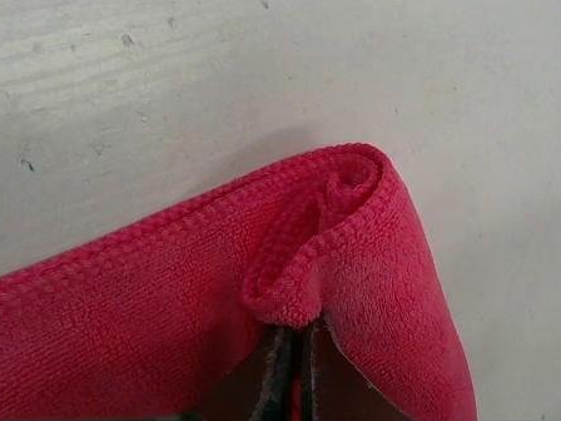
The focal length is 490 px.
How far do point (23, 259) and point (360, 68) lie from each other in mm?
121

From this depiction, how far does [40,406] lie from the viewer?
12.7cm

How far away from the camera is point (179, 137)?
0.471 feet

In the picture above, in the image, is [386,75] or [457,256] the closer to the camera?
[386,75]

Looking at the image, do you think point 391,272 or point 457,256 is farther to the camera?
point 457,256

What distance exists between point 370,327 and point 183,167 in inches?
2.78

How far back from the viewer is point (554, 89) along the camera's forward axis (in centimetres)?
24.2

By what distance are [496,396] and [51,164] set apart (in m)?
0.23

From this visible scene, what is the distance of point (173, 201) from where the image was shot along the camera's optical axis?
14.4cm

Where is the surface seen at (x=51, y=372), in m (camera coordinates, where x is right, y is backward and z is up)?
(-0.058, -0.127, -0.041)

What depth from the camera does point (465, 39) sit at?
0.20 meters

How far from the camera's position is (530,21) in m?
0.23

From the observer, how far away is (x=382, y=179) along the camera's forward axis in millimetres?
138

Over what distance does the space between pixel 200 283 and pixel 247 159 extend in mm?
41

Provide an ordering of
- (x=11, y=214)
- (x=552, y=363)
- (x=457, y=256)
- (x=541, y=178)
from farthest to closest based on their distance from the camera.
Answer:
(x=552, y=363) > (x=541, y=178) > (x=457, y=256) > (x=11, y=214)

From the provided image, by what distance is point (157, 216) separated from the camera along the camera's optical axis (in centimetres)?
14.0

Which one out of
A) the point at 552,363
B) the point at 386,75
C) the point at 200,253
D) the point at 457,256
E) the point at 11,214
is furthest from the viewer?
the point at 552,363

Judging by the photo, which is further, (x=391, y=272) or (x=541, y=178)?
(x=541, y=178)

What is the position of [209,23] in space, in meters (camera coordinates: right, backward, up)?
(-0.020, -0.145, 0.053)

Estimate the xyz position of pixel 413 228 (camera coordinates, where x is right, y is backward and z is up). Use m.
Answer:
(0.039, -0.140, -0.005)

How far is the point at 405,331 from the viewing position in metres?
0.14

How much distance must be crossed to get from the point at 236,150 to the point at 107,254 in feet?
0.16

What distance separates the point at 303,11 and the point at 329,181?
0.06 meters
